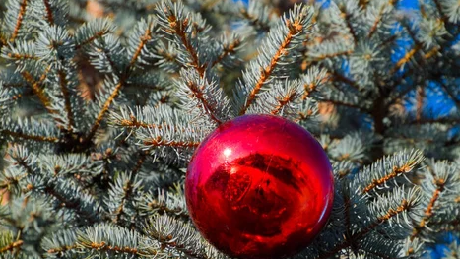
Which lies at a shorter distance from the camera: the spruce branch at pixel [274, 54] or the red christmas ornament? red christmas ornament
